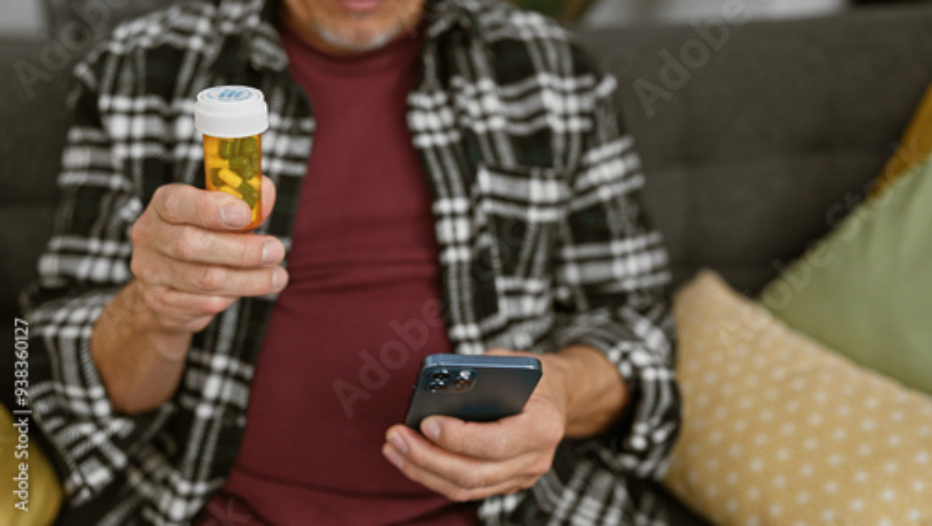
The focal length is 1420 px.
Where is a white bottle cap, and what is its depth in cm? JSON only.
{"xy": [232, 112], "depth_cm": 70.9}
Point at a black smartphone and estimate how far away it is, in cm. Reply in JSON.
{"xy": [472, 387], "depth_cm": 83.8}
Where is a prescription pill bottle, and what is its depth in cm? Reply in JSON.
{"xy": [233, 142], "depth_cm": 72.0}
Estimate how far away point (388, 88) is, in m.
1.026
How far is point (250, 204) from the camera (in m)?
0.746
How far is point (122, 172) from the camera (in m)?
0.987
